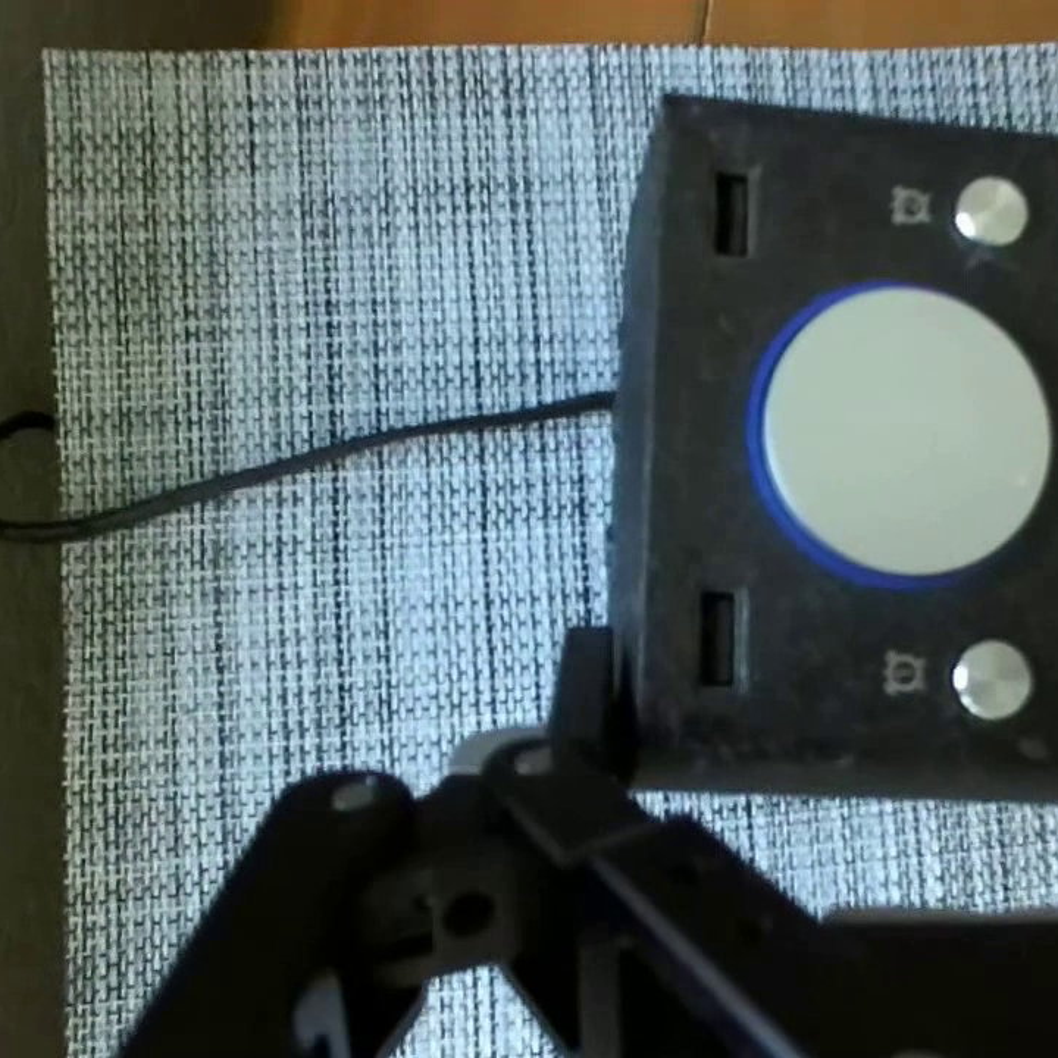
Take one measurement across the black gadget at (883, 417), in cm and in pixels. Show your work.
True size ≈ 9.5 cm
Opposite edges: (870, 796), (894, 119)
Size in the image = √((894 - 870)² + (796 - 119)²) = 677 px
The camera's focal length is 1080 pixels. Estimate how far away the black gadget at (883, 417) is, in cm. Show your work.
Distance = focal length × true size / size in the image = 1080 × 9.5 / 677 = 15.2 cm
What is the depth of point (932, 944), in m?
0.091
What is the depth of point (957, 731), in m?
0.142
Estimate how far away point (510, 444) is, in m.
0.210
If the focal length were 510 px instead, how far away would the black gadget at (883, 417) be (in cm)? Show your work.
Distance = focal length × true size / size in the image = 510 × 9.5 / 677 = 7.2 cm
